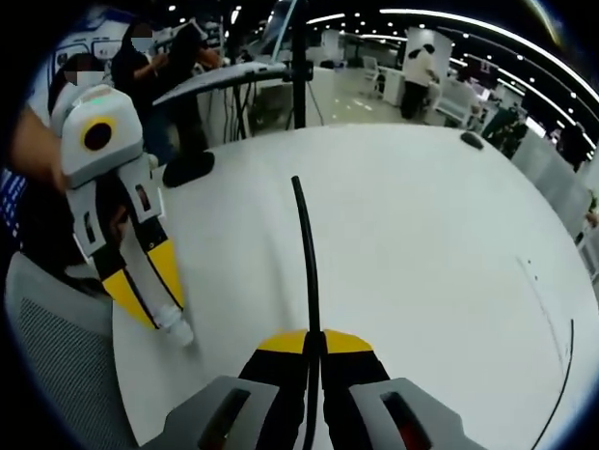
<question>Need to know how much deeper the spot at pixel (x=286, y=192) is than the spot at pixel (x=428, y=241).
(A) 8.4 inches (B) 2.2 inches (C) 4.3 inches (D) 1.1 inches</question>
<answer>B</answer>
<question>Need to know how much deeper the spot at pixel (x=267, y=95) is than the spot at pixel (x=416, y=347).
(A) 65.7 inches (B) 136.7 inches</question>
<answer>A</answer>
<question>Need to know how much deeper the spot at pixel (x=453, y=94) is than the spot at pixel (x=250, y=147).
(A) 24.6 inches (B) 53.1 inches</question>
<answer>B</answer>
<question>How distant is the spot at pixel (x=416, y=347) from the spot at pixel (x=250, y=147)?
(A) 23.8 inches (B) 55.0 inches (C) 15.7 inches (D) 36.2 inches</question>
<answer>C</answer>
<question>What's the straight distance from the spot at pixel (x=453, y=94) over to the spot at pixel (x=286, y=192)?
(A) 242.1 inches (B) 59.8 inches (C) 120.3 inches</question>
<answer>C</answer>
